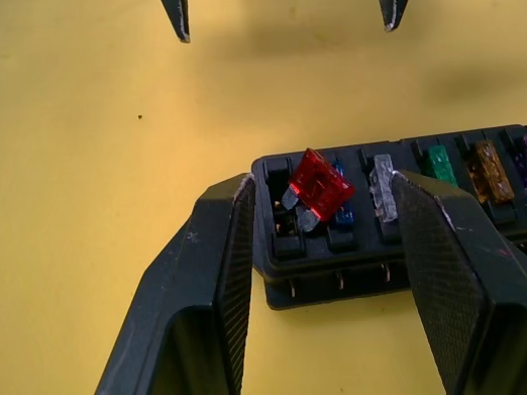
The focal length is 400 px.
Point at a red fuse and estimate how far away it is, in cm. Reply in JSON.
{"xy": [316, 183], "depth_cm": 11.7}
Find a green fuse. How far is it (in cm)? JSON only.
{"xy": [437, 167], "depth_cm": 12.7}
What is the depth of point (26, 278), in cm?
13.1
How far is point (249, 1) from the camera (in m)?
0.187
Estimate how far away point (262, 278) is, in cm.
13.3
